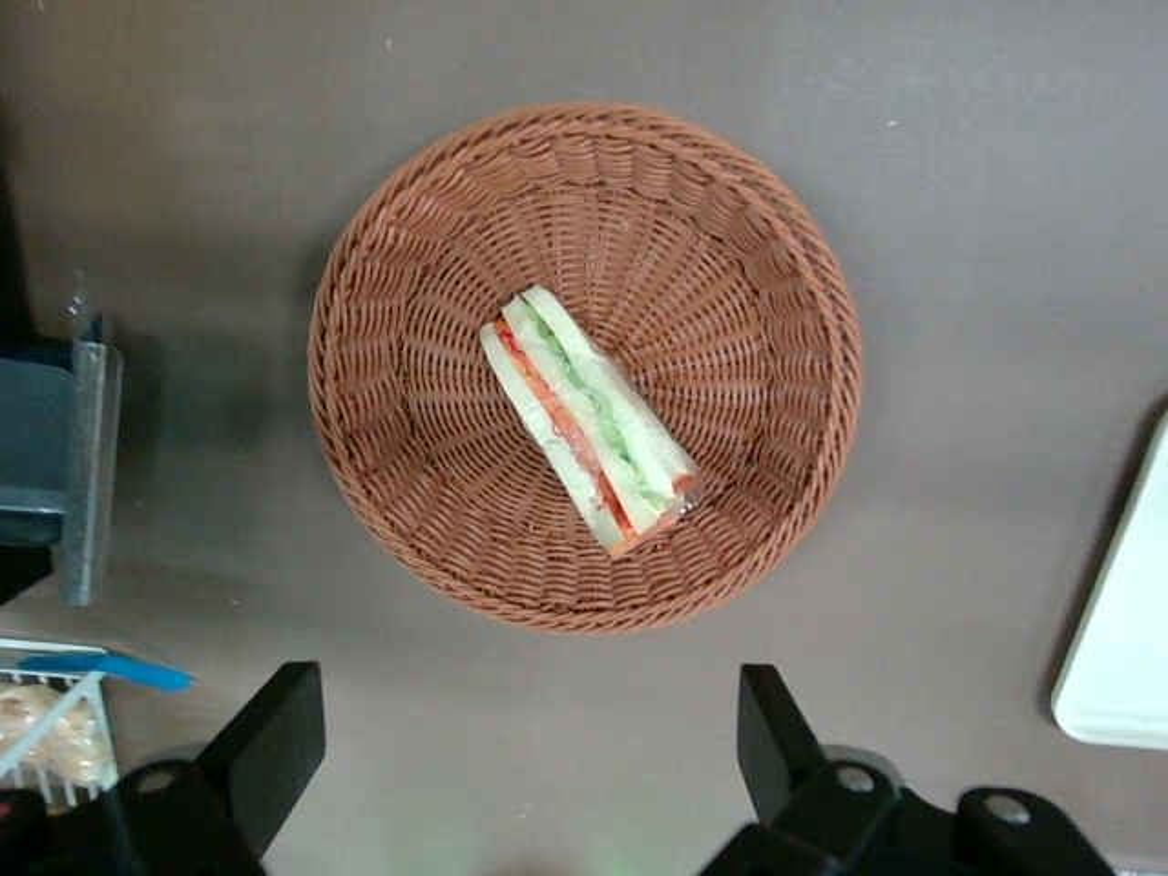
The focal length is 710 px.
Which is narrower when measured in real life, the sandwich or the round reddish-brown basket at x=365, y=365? sandwich
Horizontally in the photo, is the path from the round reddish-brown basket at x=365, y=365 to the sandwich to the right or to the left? right
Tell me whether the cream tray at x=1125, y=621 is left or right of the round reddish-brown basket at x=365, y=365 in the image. right
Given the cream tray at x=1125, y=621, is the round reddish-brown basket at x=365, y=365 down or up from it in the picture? up
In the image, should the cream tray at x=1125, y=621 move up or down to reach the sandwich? up
